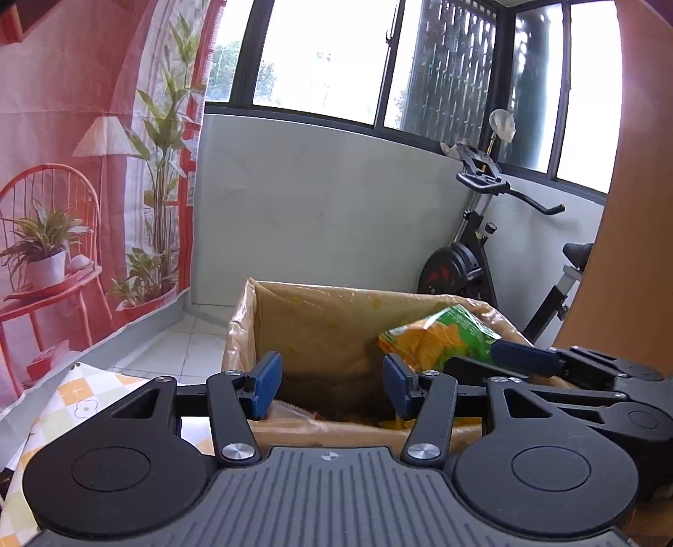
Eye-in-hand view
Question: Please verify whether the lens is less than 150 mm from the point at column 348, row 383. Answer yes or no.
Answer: No.

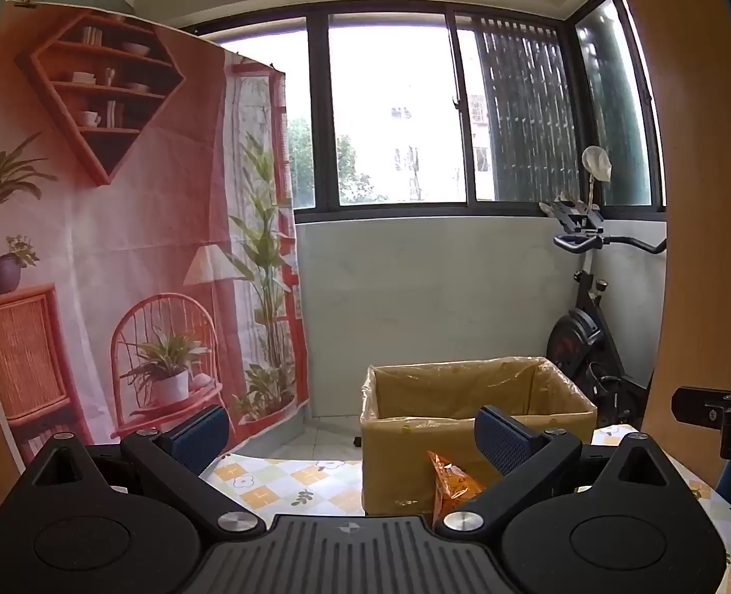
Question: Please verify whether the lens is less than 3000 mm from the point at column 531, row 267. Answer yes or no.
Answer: Yes.

